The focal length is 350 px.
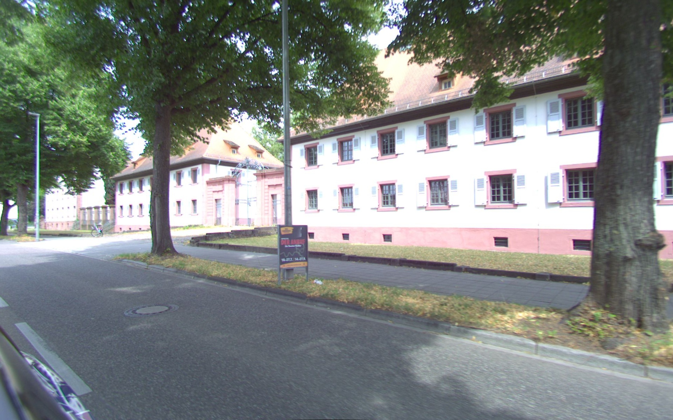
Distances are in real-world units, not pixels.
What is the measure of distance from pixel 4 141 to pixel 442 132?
30.9m

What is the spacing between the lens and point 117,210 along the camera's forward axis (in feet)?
156

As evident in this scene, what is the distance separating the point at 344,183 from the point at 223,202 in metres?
14.0

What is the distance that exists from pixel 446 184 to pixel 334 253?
1200cm

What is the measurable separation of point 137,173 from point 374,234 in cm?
3504

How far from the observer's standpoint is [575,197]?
1467 centimetres

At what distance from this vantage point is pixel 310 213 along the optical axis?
24.3m

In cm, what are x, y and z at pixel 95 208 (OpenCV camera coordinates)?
(-3617, 0, 5367)

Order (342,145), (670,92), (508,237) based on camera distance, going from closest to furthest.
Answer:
1. (670,92)
2. (508,237)
3. (342,145)

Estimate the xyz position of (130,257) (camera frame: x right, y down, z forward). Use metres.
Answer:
(-6.41, 1.51, 11.15)

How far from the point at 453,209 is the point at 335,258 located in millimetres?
9354

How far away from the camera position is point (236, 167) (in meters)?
36.1

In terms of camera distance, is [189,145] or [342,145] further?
[342,145]

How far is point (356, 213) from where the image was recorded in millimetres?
21746

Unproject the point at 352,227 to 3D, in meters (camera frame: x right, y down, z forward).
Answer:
(1.31, 1.12, 21.85)

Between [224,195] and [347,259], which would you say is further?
[224,195]

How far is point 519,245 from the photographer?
1575cm

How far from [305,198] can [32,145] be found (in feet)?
68.2

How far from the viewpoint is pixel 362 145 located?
21.5 meters

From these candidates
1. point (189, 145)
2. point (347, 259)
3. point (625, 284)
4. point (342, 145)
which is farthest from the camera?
point (342, 145)

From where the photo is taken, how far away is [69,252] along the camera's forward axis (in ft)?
46.3

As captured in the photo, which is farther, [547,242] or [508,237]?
[508,237]

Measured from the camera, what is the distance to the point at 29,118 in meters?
29.4
